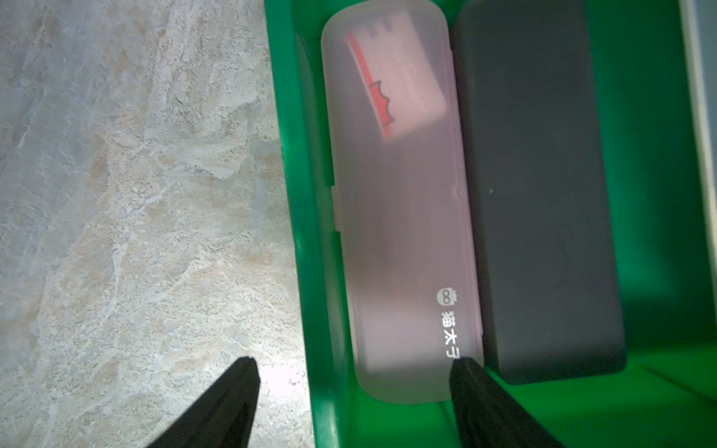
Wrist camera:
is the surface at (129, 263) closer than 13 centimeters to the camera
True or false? False.
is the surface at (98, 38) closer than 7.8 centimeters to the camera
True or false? False.
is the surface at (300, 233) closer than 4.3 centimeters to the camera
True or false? False.
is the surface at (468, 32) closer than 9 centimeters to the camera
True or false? False.
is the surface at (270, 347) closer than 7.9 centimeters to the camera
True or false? False.
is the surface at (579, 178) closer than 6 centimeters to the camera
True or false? False.
